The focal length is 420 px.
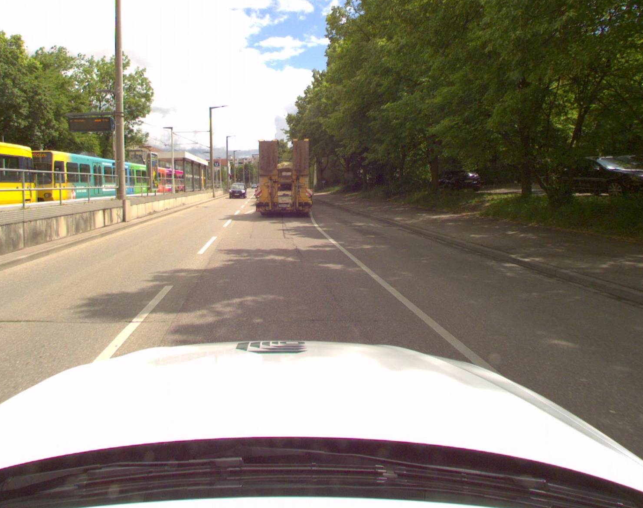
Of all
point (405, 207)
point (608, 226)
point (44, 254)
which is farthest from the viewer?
point (405, 207)

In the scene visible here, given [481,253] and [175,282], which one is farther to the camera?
[481,253]

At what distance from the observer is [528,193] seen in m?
15.8

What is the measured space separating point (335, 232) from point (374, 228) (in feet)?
6.05

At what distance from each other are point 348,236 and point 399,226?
10.9 ft

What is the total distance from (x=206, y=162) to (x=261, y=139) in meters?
21.1

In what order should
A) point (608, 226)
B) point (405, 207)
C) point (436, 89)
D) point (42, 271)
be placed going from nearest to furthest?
1. point (42, 271)
2. point (608, 226)
3. point (436, 89)
4. point (405, 207)

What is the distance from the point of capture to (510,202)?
15521 millimetres

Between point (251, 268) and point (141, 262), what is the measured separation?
90.9 inches

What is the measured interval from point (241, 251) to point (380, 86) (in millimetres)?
12387

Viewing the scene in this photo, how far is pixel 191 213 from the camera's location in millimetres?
20582

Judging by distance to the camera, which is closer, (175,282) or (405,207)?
(175,282)

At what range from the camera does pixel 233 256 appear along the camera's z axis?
346 inches

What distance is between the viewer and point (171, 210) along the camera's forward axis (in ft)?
71.6

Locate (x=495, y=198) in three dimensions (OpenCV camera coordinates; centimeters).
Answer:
(705, -235, 1839)

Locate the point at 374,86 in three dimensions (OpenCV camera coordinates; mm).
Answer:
(2363, -7408, 18435)

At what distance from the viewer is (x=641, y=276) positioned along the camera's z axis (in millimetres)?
6865

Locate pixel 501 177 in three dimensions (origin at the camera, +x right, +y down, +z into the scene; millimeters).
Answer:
(12523, -5530, 31399)

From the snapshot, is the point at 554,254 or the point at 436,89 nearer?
the point at 554,254

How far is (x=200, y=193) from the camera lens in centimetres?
3374

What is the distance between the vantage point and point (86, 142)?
108ft

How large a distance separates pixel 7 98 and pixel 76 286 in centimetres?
2294

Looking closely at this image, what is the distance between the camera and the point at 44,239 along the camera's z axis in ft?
30.9
